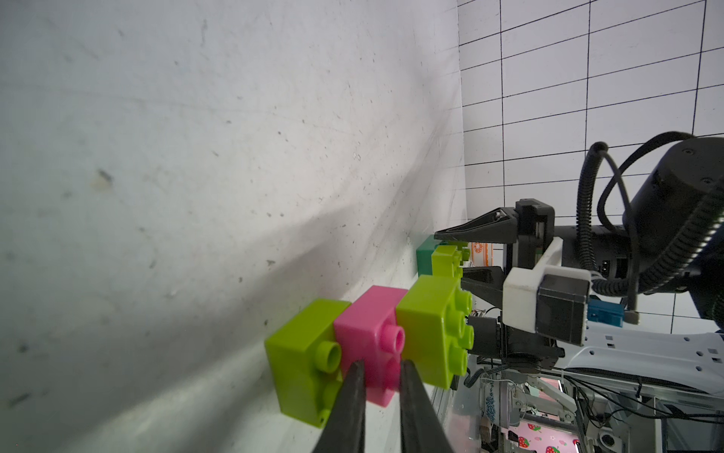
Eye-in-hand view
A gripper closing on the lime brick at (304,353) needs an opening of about 27 millimeters.
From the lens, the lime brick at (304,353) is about 85 millimeters away.
